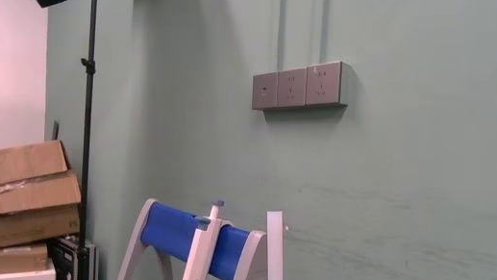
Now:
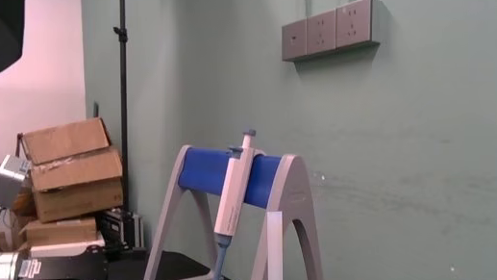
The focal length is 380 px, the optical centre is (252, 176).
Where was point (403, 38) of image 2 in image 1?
[369, 104]
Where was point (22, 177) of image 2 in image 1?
out of view
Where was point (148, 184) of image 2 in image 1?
[107, 213]
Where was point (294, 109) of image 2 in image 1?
[261, 157]
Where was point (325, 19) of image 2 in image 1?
[296, 76]
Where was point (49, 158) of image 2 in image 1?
[0, 181]
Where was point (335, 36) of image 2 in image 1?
[305, 93]
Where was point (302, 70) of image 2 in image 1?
[271, 120]
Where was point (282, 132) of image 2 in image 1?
[248, 178]
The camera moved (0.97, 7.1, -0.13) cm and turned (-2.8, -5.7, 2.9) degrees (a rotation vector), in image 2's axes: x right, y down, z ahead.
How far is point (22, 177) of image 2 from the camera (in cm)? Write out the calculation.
In image 1: out of view, so can't triangulate
Depth ≈ 37.3 cm
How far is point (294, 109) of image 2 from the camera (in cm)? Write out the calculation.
In image 1: (261, 157)
Lens distortion: small
Without the rotation = (261, 157) rotated by (2.8, 5.7, -2.9) degrees = (298, 137)
Parallax in y = 137 - 109 = 28 px
Pixels from centre = 137 - 176 = -39 px
Depth = (focal length * move down - pixels from centre * move ahead) / parallax = (380 * 7.1 - (-39) * (-0.13)) / 28 = (2698 - 5.07) / 28 = 2692.93 / 28 = 96.2 cm
